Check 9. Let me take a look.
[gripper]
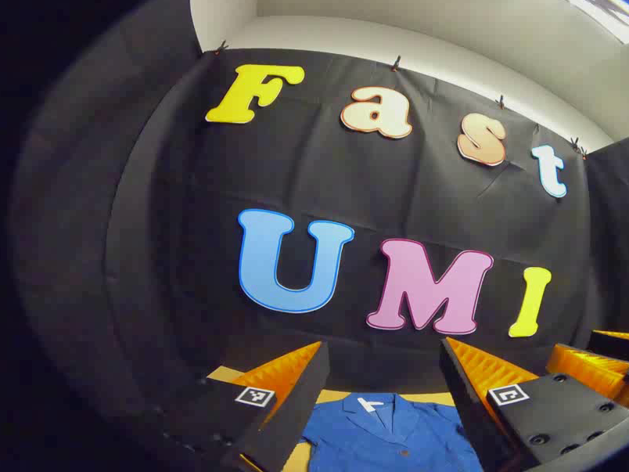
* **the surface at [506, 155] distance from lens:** 58 cm.
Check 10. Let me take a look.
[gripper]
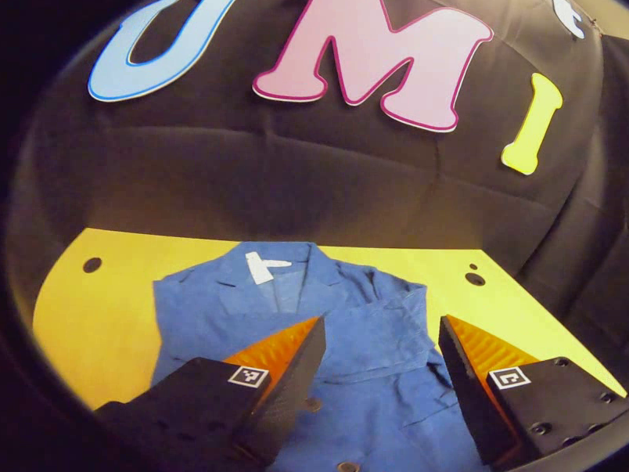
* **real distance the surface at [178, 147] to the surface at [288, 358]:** 41 cm.
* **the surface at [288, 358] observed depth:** 9 cm.
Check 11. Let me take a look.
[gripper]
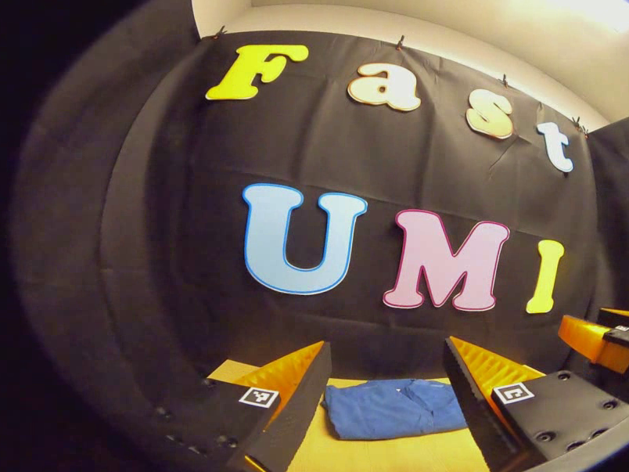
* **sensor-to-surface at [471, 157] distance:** 54 cm.
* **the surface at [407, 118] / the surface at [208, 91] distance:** 61 cm.
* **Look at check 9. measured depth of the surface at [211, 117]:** 70 cm.
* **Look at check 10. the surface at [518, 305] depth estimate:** 34 cm.
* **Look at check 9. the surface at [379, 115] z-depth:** 63 cm.
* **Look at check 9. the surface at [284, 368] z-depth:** 11 cm.
